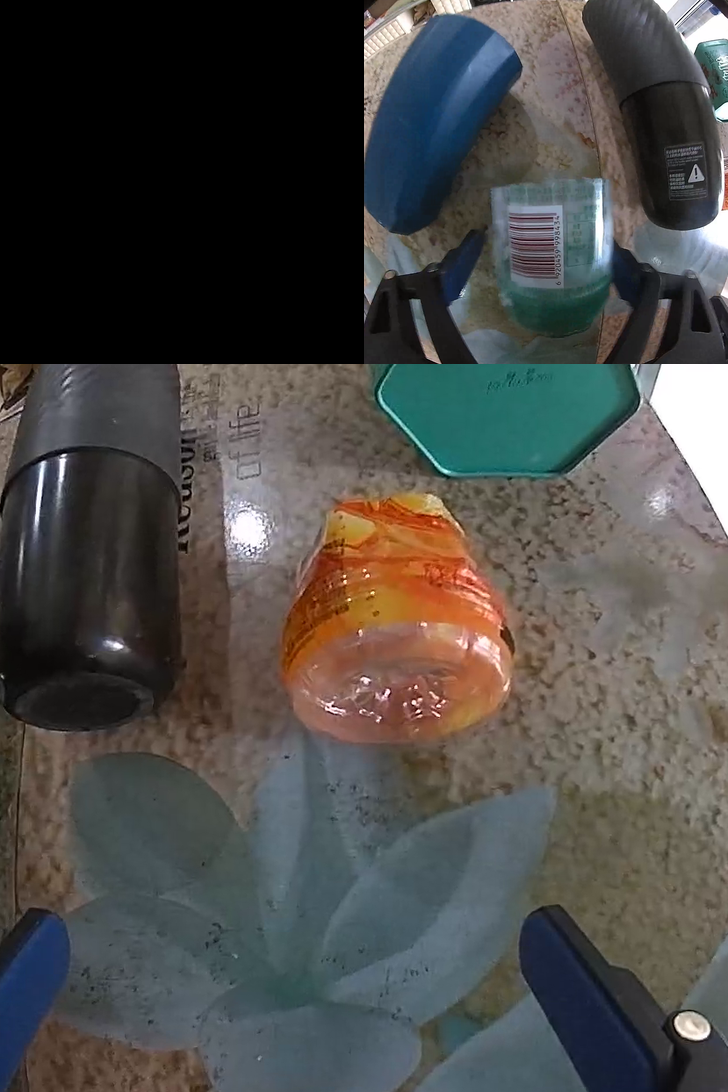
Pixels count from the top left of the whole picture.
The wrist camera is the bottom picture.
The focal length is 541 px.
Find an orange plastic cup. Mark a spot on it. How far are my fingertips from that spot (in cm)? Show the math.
Where the fingertips would meet: at (302, 904), depth ≈ 12.9 cm
Orange plastic cup: at (394, 626), depth ≈ 12.0 cm
Forward = object depth − fingertip depth = 12.0 − 12.9 = -0.9 cm
Right of the fingertips ≈ 2.1 cm
Down from the fingertips ≈ -6.6 cm
Total distance = √(forward² + right² + down²) = √((-0.9)² + 2.1² + (-6.6)²) = 7.0 cm
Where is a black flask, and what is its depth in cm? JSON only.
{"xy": [87, 538], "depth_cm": 14.9}
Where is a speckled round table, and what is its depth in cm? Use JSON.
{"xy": [600, 775], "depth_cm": 16.2}
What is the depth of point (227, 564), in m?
0.212
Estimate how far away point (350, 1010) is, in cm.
15.8
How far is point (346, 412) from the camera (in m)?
0.227
